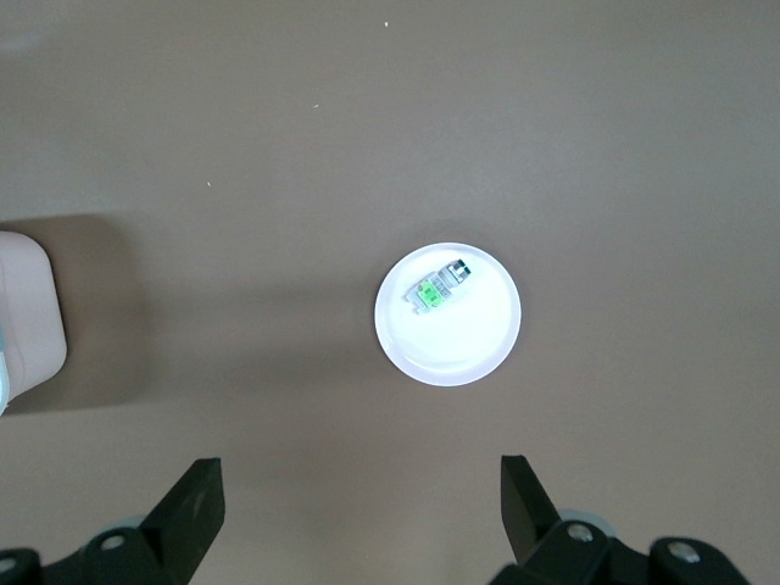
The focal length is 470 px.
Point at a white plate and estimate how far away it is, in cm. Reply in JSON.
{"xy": [447, 346], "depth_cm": 61.6}
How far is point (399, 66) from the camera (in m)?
0.572
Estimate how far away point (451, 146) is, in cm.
58.4
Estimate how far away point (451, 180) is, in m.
0.590
